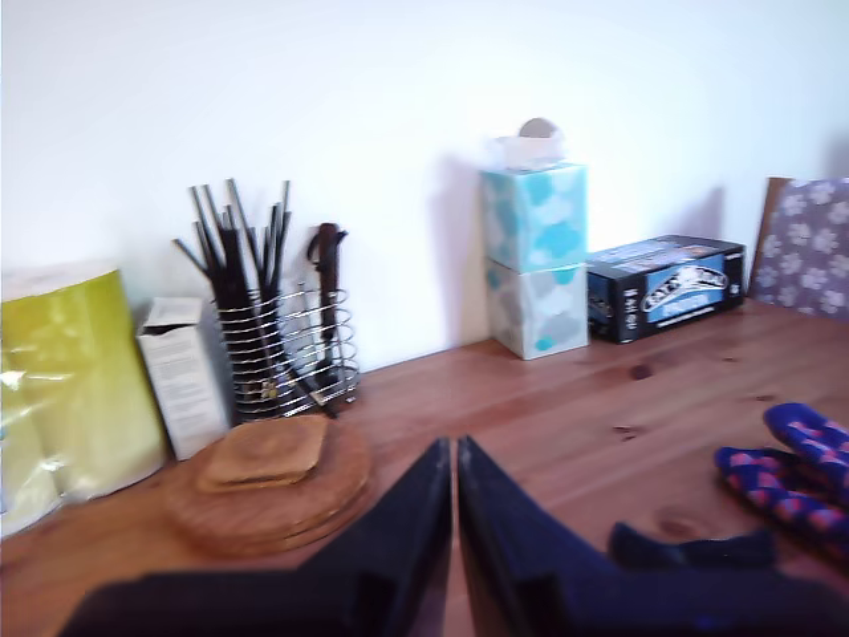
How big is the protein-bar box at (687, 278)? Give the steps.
Actual span ≈ 23.9 cm
Edge pixels: (588, 303), (743, 264)
Apparent span = √((743 − 588)² + (303 − 264)²) = 160 px
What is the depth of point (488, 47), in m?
0.77
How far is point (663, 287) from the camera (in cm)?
81.4
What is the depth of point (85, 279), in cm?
55.7
